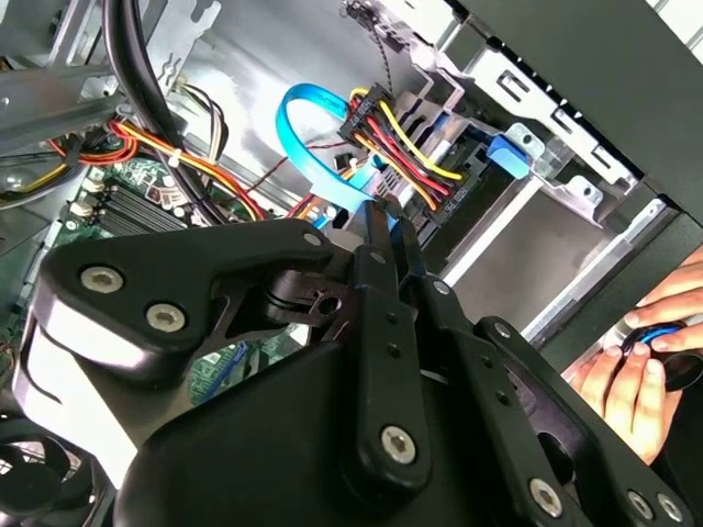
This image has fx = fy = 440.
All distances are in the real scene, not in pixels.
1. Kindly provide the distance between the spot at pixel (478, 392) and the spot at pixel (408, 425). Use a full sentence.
Measured point to point, the spot at pixel (478, 392) and the spot at pixel (408, 425) are 2.2 cm apart.
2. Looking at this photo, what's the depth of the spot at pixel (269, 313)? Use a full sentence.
Measured from the camera, the spot at pixel (269, 313) is 10.9 cm away.
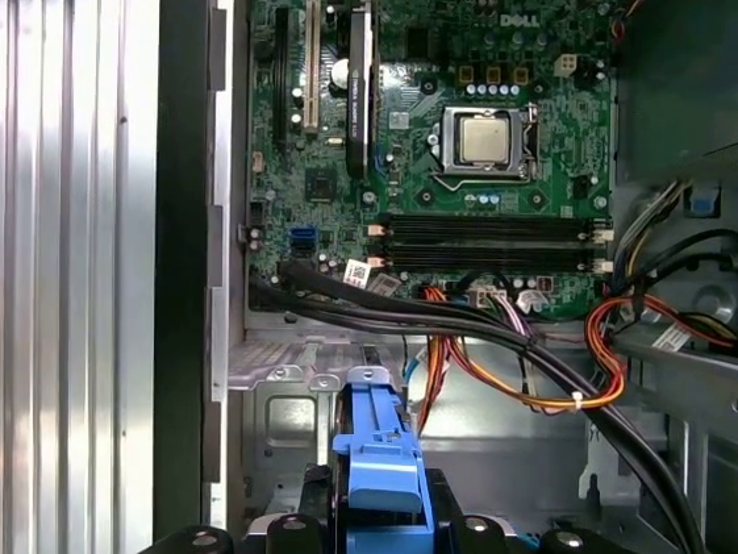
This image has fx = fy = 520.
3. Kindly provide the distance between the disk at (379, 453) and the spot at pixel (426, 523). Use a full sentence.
Measured point to point, the disk at (379, 453) and the spot at pixel (426, 523) are 2.2 cm apart.
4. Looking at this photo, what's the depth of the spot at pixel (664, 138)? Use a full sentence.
Measured from the camera, the spot at pixel (664, 138) is 31.3 cm away.
